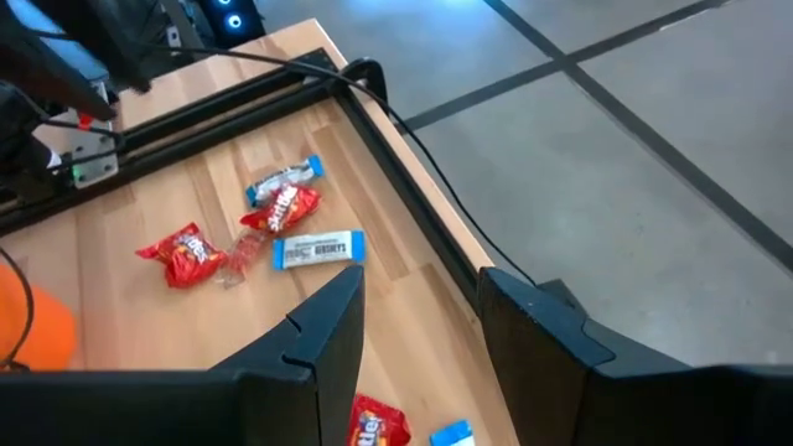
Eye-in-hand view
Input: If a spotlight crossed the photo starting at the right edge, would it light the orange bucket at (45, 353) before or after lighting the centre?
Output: After.
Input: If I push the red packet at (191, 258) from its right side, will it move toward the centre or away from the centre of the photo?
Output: Away from the centre.
